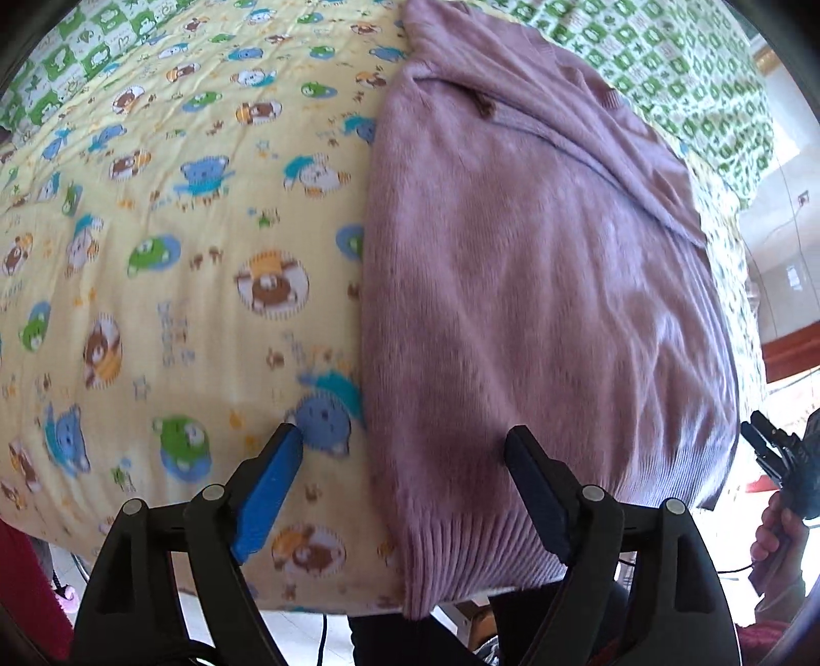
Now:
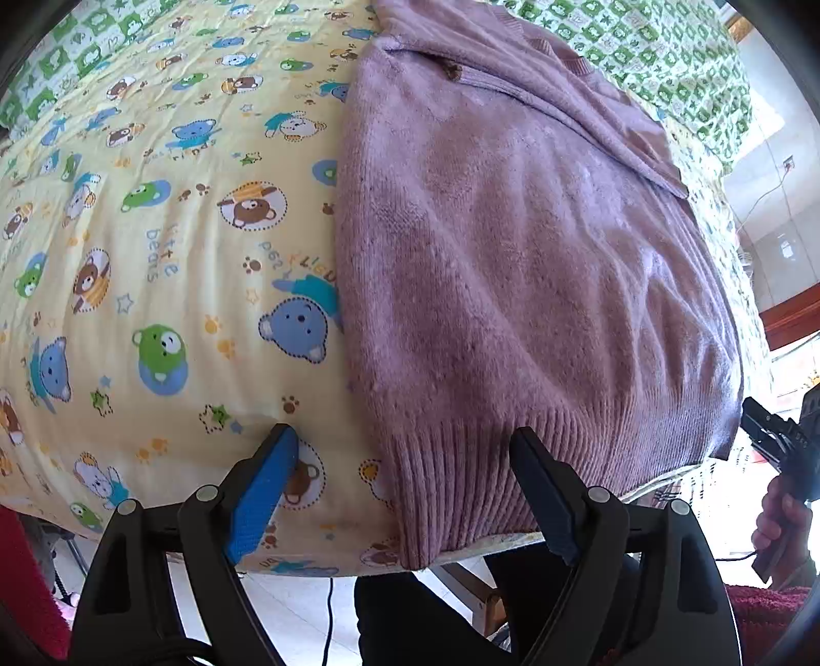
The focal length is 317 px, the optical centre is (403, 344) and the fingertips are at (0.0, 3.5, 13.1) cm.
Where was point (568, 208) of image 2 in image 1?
[591, 278]
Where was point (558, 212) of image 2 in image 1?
[582, 288]
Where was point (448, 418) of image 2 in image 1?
[459, 512]
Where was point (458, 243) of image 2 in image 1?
[484, 341]
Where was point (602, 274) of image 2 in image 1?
[617, 360]
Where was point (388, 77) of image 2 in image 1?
[419, 119]
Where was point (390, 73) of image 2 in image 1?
[421, 112]
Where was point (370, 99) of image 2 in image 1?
[400, 151]
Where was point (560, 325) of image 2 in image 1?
[570, 417]
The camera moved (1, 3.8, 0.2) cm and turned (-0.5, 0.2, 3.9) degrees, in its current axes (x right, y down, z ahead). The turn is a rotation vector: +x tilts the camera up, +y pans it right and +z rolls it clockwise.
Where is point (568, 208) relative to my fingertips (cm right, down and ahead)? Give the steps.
Match in image 1: (591, 278)
Lens distortion: too large to triangulate
Estimated depth ~ 17.8 cm
Right of the camera ~ 11.1 cm
Down from the camera ~ -9.1 cm
Offset = (right, down, depth) - fingertips = (11.1, -9.1, 17.8) - (0.0, 3.5, 13.1) = (11.1, -12.6, 4.7) cm
Would the fingertips close on that exact spot? no
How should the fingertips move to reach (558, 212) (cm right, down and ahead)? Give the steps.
Match in image 1: (582, 288)
Lens distortion: too large to triangulate
Estimated depth ~ 17.1 cm
Right of the camera ~ 9.8 cm
Down from the camera ~ -8.4 cm
Offset = (right, down, depth) - fingertips = (9.8, -8.4, 17.1) - (0.0, 3.5, 13.1) = (9.8, -11.9, 4.0) cm
Would the fingertips close on that exact spot? no
